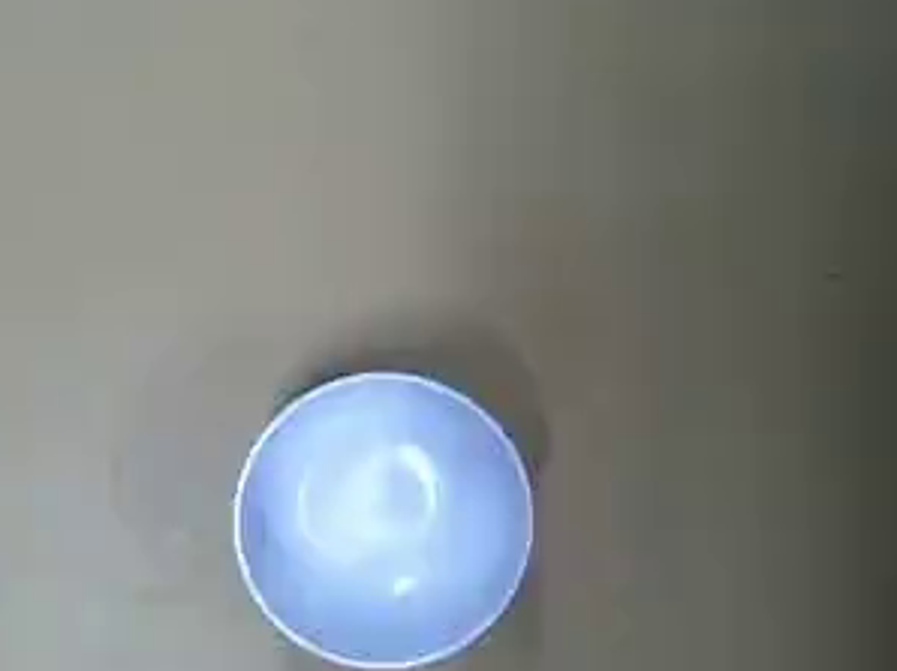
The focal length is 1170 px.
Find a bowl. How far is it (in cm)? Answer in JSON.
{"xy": [386, 507], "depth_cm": 57.3}
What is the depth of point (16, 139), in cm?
57.4
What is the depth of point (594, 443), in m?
0.584
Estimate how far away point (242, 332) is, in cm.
58.1
